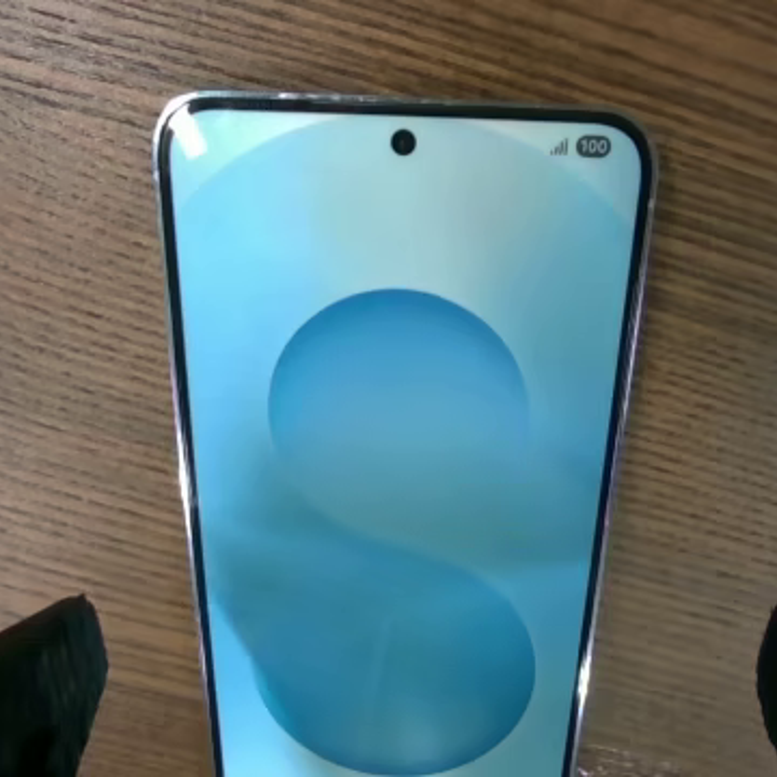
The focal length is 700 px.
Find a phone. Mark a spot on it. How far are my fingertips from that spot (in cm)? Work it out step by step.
Where the fingertips would meet: pixel (434, 638), depth: about 9.5 cm
Phone: pixel (404, 238), depth: about 10.0 cm
Ahead = object depth - fingertip depth = 10.0 - 9.5 = 0.5 cm
Right of the fingertips: about -0.4 cm
Down from the fingertips: about -5.5 cm
Straight-line distance = sqrt(ahead^2 + right^2 + down^2) = sqrt(0.5^2 + (-0.4)^2 + (-5.5)^2) = 5.5 cm
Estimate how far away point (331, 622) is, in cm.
12.4
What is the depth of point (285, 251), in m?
0.10
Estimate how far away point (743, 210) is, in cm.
10.7
